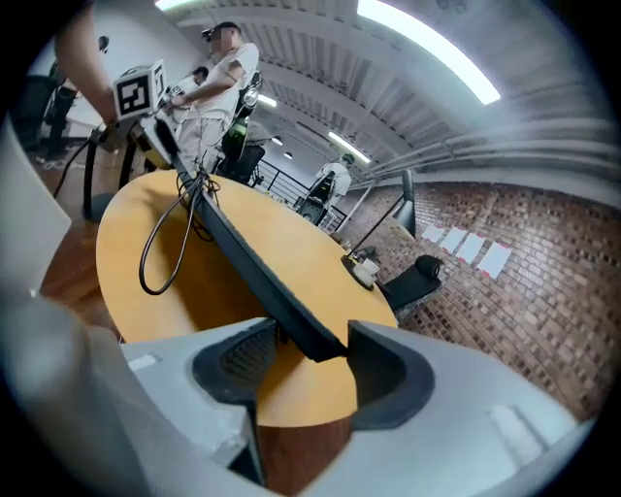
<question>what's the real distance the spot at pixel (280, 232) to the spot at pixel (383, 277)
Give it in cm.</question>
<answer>202.9</answer>
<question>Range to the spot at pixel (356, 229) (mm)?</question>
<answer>4169</answer>
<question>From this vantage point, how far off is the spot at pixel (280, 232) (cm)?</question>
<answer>51.1</answer>
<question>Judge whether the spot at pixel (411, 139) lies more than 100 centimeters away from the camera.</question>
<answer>Yes</answer>
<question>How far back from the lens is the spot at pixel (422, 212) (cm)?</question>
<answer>201.4</answer>
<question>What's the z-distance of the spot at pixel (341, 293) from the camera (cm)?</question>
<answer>40.2</answer>
